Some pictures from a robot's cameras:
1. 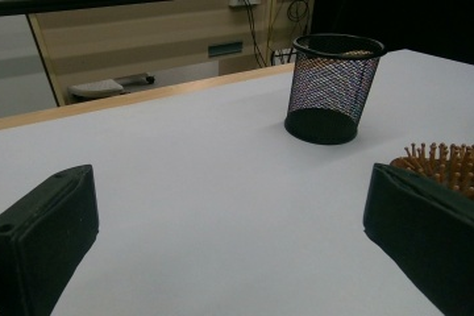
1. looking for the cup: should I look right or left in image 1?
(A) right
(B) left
A
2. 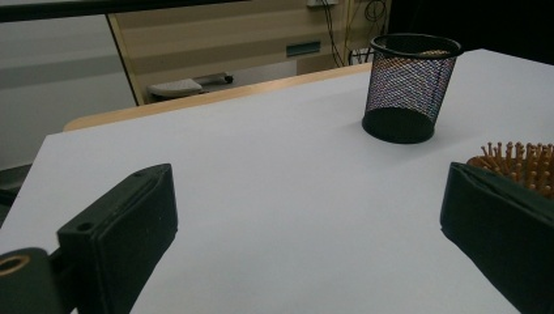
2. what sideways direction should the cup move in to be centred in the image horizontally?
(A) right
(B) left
B
